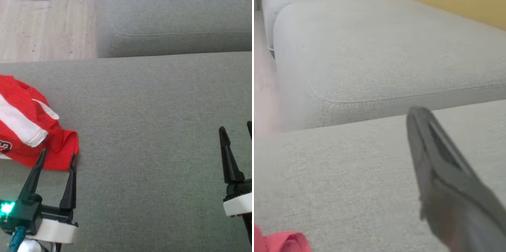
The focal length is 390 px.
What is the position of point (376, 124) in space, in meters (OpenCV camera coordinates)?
(-0.005, -0.002, 0.466)

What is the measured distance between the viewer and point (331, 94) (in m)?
0.65

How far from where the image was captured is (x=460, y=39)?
0.85 meters

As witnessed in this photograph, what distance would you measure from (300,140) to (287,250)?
187 millimetres

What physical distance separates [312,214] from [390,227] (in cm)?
6.0

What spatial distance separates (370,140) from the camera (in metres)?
0.42

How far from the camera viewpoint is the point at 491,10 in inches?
44.28

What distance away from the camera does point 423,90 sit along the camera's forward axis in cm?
66.6

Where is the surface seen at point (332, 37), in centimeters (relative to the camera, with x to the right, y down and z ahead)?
(-11.2, -20.9, 90.8)

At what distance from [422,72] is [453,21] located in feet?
1.42

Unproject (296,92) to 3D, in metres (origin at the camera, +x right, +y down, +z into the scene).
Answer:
(-0.169, -0.069, 0.779)

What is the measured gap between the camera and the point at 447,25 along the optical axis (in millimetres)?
984

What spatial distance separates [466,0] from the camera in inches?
49.16

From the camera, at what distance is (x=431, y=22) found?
3.335ft

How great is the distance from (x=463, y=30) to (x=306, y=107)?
0.45 metres

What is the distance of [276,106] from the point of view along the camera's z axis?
4.648 feet
